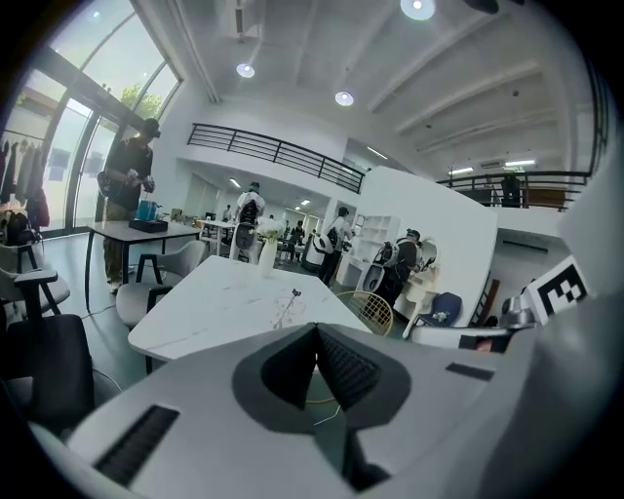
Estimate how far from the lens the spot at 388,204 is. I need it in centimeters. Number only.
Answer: 319.3
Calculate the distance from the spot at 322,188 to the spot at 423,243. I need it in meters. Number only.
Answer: 3.180
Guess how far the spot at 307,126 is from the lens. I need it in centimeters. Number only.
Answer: 393.1
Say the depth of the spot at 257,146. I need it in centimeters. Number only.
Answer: 372.9
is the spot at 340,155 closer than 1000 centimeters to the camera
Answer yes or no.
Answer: Yes.
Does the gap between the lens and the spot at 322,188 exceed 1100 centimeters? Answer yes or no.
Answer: No.
